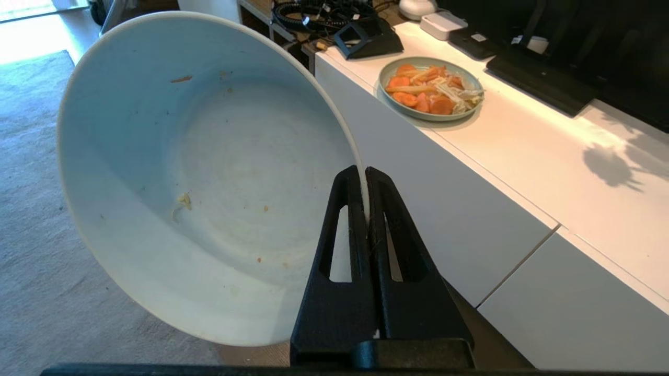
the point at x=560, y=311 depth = 524 mm.
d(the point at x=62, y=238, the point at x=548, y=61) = 1260 mm.
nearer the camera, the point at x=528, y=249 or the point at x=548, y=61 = The point at x=528, y=249.
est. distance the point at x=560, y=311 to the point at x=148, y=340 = 803 mm.
